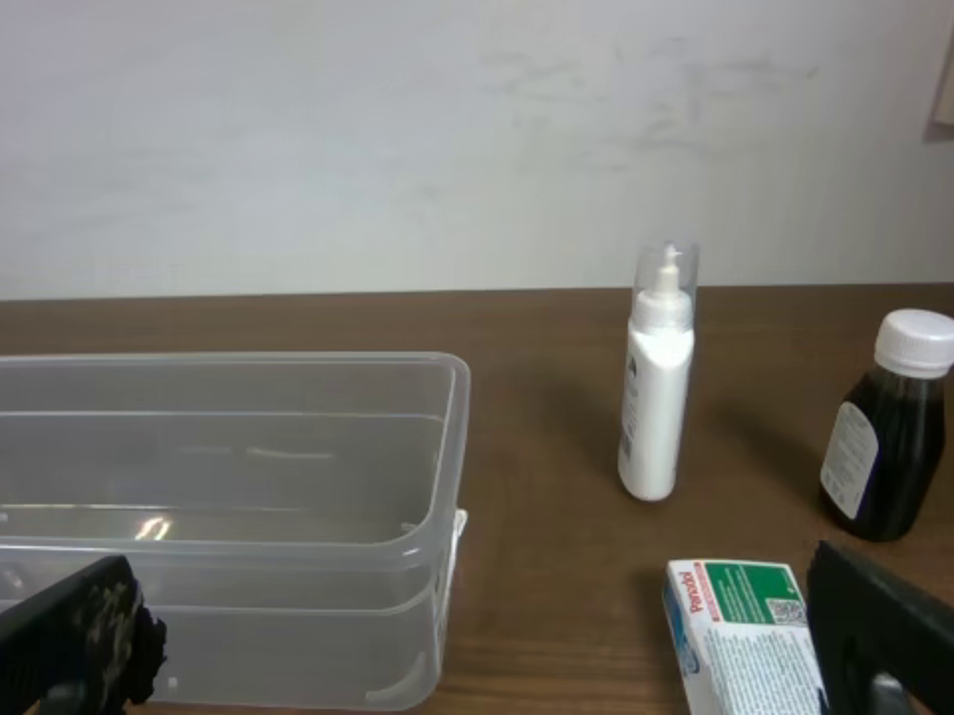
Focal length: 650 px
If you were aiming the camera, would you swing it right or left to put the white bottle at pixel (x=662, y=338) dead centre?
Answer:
right
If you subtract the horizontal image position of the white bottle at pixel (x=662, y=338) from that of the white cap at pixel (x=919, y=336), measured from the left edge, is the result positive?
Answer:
yes
